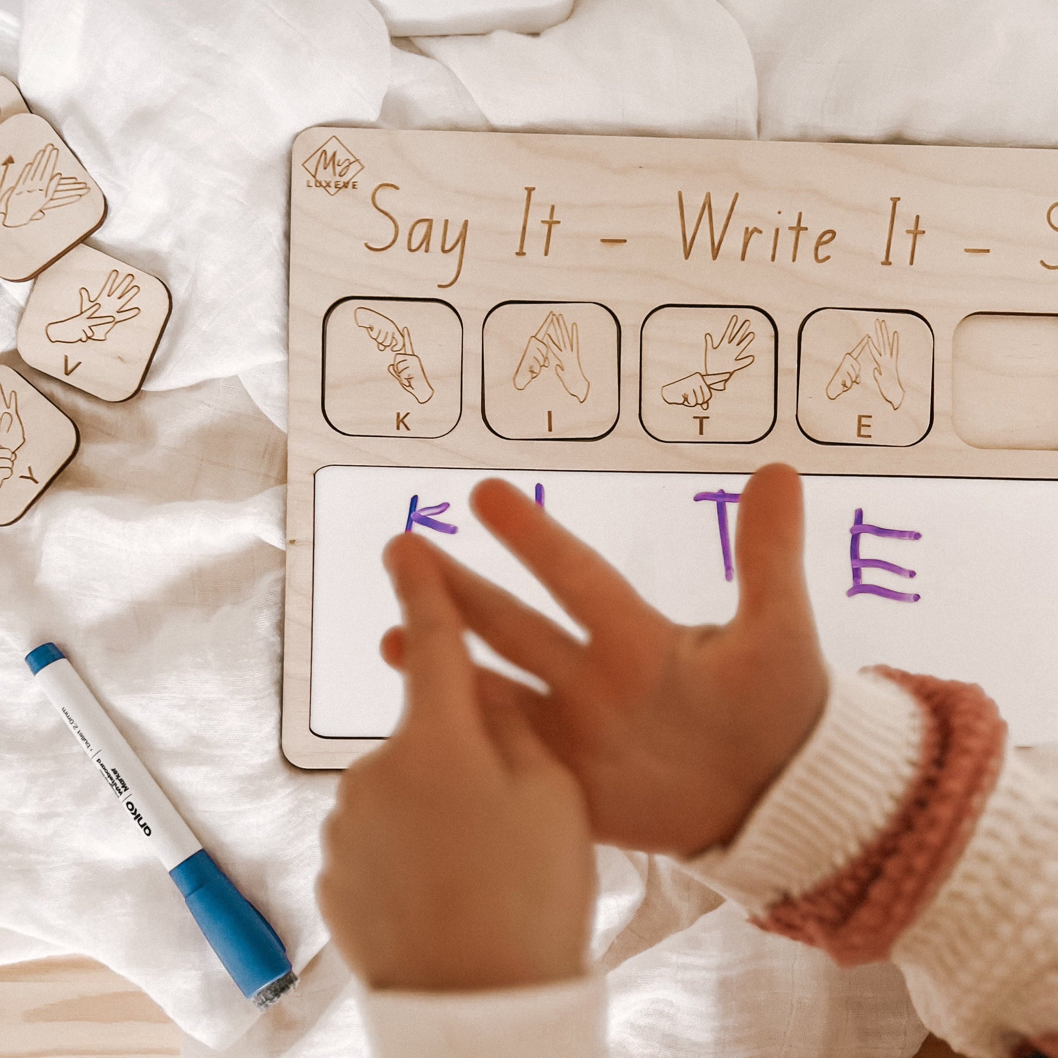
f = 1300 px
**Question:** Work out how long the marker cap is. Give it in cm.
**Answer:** around 4.8 centimetres

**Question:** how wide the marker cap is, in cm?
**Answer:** around 1.7 centimetres

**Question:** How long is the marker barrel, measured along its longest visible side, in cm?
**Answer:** around 7.4 centimetres

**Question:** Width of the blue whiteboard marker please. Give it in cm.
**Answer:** around 1.2 centimetres

